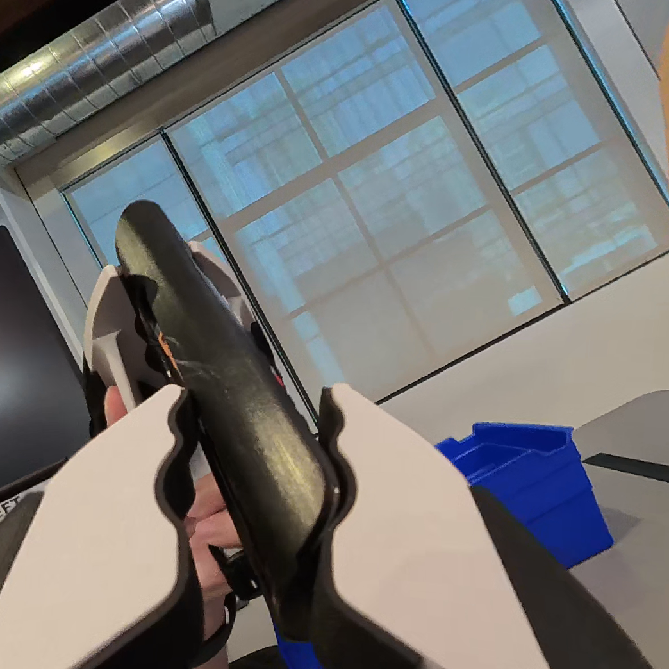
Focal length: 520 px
Which is closer: the surface at (259, 330), the surface at (116, 114)?
[A] the surface at (259, 330)
[B] the surface at (116, 114)
A
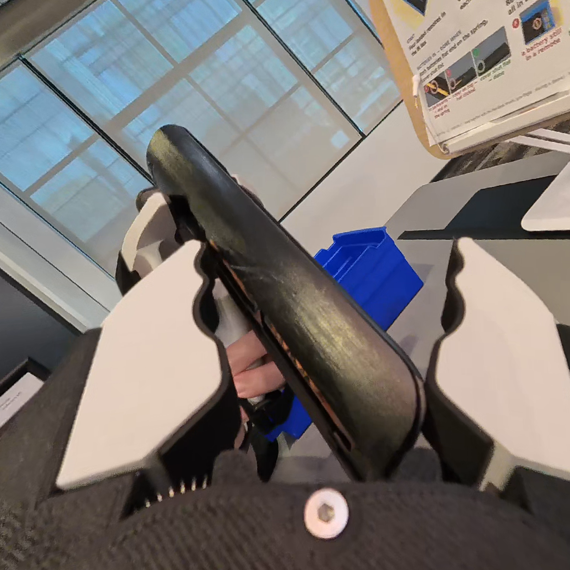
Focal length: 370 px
Which is closer: the surface at (145, 48), the blue bin near (373, 274)?
[A] the surface at (145, 48)
[B] the blue bin near (373, 274)
B
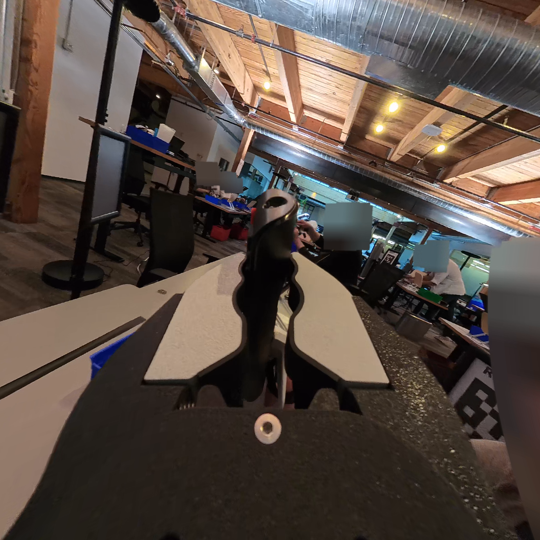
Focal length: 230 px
Which is closer: the pale grey table near (58, 327), the surface at (212, 196)?
[A] the surface at (212, 196)
[B] the pale grey table near (58, 327)
B
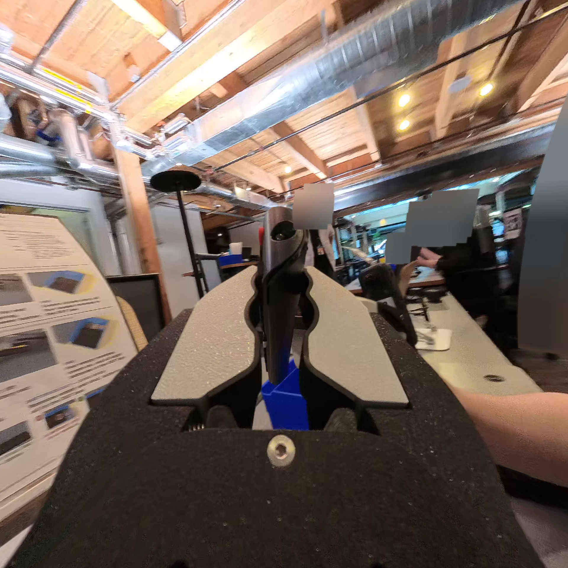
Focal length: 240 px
Which is closer: the surface at (290, 282), the surface at (430, 265)?
[A] the surface at (290, 282)
[B] the surface at (430, 265)
A
